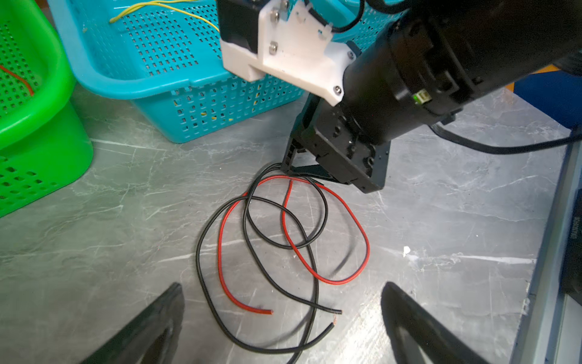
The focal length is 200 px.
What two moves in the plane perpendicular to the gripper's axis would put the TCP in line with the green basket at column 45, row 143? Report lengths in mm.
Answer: 176 left / 42 up
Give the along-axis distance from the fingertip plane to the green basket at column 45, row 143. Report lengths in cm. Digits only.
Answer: 8.2
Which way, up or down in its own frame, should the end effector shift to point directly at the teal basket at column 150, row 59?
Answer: up
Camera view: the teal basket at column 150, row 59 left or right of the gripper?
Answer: left
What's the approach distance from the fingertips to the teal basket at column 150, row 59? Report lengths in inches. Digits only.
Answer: 10.8
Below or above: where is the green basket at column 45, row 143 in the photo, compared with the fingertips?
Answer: above
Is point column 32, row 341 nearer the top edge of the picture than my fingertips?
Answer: no
